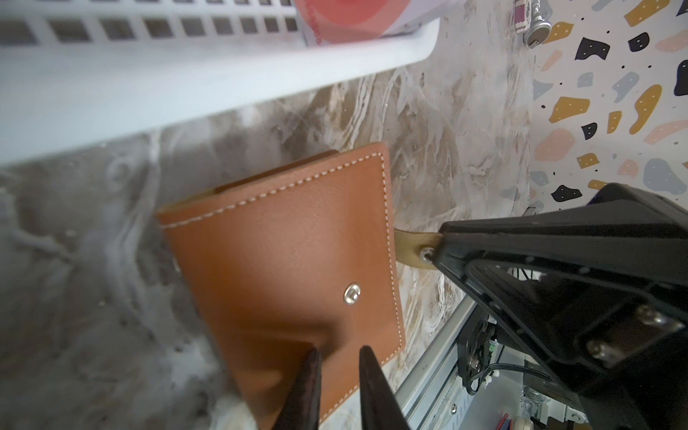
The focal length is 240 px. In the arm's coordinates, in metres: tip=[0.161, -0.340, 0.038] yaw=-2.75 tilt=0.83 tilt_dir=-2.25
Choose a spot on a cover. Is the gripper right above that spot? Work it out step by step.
Cover: at (290, 253)
Going straight down, the gripper lands at: (328, 359)
Offset right in the picture ≈ -0.018 m
Offset up in the picture ≈ 0.044 m
Picture right, in the arm's axes = (cos(yaw), sin(yaw)) = (cos(-2.75), sin(-2.75)) = (-0.924, -0.382)
Picture up, in the arm's axes = (-sin(yaw), cos(yaw)) = (0.382, -0.924)
Move = offset right × picture right + offset up × picture up = -0.018 × (-0.924, -0.382) + 0.044 × (0.382, -0.924) = (0.033, -0.034) m
Target = tip + move = (0.161, -0.340) + (0.033, -0.034) = (0.194, -0.374) m
Length of the move = √(0.033² + (-0.034)²) = 0.047 m
Lined up (within 0.02 m)? 0.047 ≥ 0.02, so no
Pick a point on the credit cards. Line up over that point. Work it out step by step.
Credit cards: at (347, 14)
Going straight down, the gripper lands at: (328, 359)
Offset right in the picture ≈ 0.007 m
Offset up in the picture ≈ 0.122 m
Picture right, in the arm's axes = (cos(yaw), sin(yaw)) = (cos(-2.75), sin(-2.75)) = (-0.924, -0.382)
Picture up, in the arm's axes = (-sin(yaw), cos(yaw)) = (0.382, -0.924)
Move = offset right × picture right + offset up × picture up = 0.007 × (-0.924, -0.382) + 0.122 × (0.382, -0.924) = (0.040, -0.115) m
Target = tip + move = (0.161, -0.340) + (0.040, -0.115) = (0.201, -0.455) m
Length of the move = √(0.040² + (-0.115)²) = 0.122 m
Lined up before moving (within 0.02 m)? 0.122 ≥ 0.02, so no
